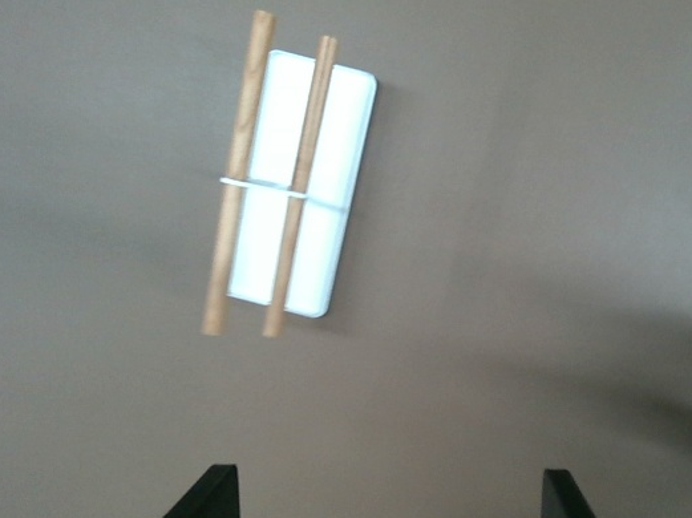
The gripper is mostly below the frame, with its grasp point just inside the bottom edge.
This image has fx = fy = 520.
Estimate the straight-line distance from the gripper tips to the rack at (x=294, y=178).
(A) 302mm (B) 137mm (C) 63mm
(A)
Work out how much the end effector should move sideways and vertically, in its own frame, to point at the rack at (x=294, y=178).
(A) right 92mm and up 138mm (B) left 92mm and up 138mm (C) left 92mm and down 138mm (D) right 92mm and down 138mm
(B)
